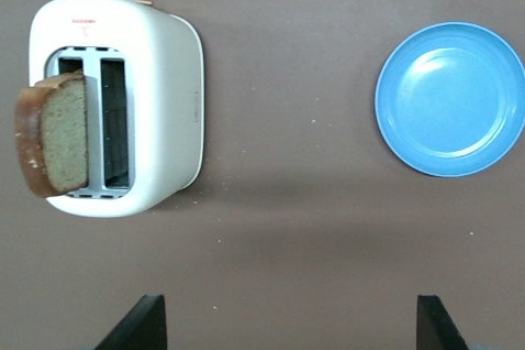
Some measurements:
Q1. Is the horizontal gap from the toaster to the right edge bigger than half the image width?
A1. Yes.

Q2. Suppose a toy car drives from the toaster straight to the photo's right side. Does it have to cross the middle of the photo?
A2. Yes.

